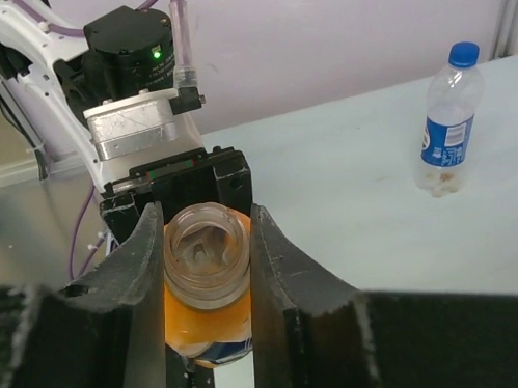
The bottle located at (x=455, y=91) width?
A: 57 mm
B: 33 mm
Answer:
A
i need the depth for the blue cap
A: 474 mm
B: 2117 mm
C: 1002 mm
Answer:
A
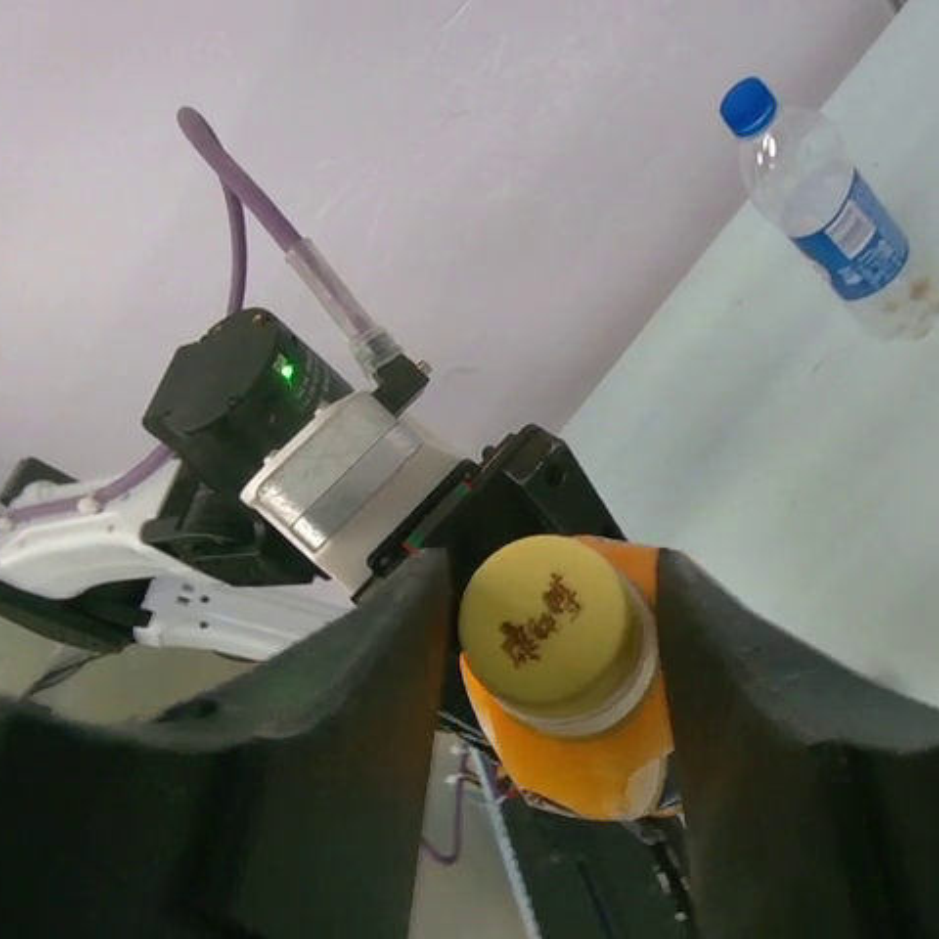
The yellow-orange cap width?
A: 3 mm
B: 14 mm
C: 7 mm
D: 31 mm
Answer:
D
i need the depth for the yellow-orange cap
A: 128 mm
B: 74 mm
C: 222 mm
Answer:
A
